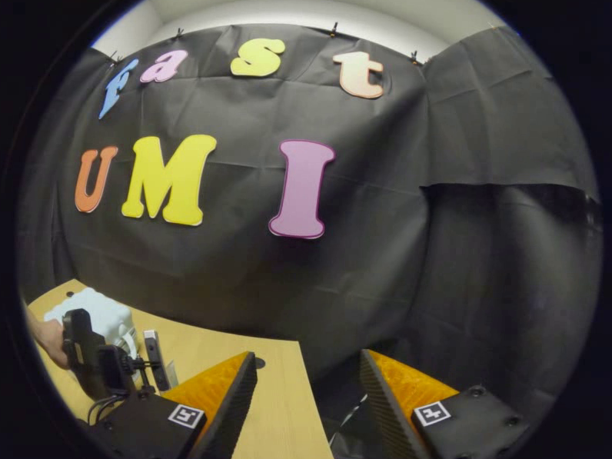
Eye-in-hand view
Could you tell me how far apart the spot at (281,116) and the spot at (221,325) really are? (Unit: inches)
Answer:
Approx. 32 inches.
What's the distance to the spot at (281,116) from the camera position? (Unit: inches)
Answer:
Approx. 30 inches.
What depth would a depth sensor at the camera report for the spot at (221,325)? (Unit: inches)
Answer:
Approx. 29 inches.
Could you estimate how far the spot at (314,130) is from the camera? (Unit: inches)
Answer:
Approx. 30 inches.
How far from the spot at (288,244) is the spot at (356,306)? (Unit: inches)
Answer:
Approx. 13 inches.
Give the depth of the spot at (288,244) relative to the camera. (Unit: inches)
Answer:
Approx. 30 inches.
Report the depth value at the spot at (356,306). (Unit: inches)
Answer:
Approx. 31 inches.
